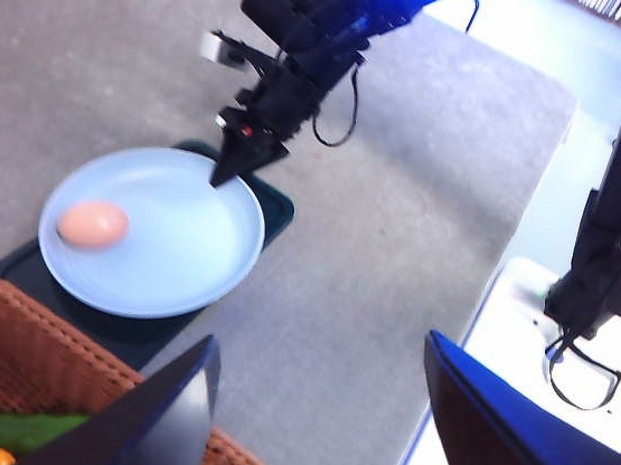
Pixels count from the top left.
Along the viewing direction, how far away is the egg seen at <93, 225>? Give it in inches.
I'd estimate 20.0 in.
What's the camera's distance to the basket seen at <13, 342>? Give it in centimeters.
Depth: 40.7 cm.
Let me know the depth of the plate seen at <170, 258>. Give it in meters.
Somewhere near 0.511 m.
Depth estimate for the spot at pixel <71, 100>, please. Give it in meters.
Roughly 0.630 m.
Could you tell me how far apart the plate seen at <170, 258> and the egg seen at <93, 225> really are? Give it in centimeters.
I get 8.1 cm.
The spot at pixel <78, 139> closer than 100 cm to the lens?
Yep
